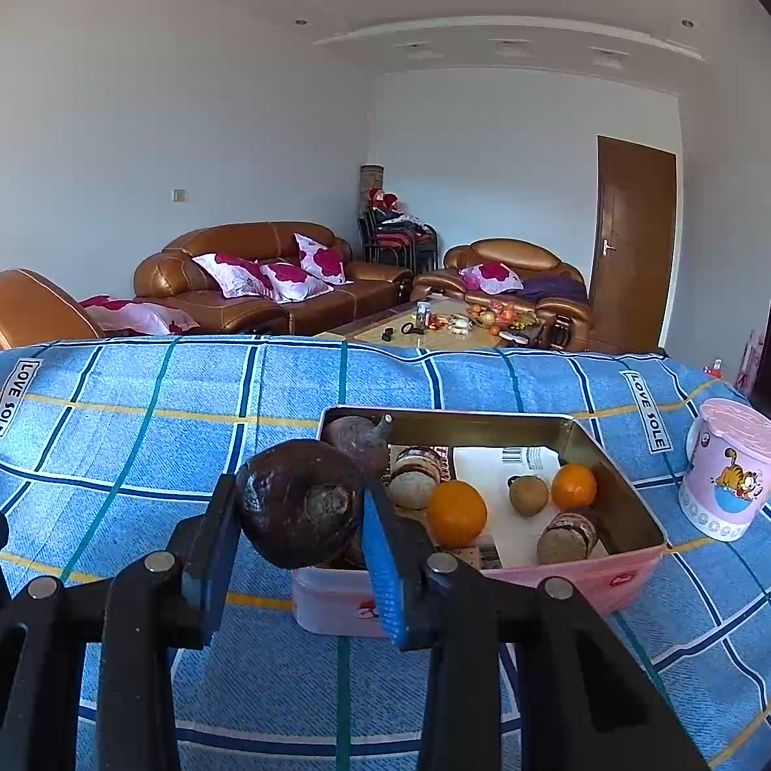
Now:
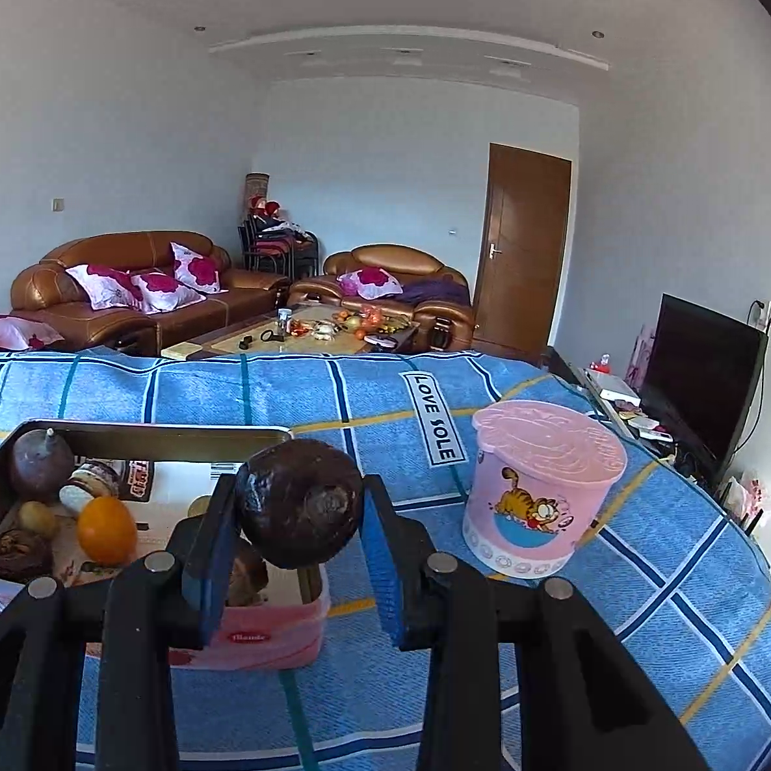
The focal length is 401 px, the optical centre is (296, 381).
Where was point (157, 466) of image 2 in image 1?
[456, 451]
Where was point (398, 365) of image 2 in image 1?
[615, 364]
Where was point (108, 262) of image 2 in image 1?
[236, 252]
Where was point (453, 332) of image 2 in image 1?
[572, 330]
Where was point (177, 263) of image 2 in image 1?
[302, 254]
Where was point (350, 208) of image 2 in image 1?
[467, 201]
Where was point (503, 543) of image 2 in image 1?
[717, 510]
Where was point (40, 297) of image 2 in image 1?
[167, 284]
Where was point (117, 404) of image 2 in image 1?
[404, 392]
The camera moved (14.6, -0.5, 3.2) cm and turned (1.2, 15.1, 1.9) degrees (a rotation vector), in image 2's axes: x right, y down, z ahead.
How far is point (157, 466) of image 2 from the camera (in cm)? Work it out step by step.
Match in image 1: (456, 451)
Lens distortion: too large to triangulate
Estimated depth ≈ 27.3 cm
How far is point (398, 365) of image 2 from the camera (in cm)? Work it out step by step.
Match in image 1: (615, 364)
Lens distortion: too large to triangulate
Estimated depth ≈ 36.7 cm
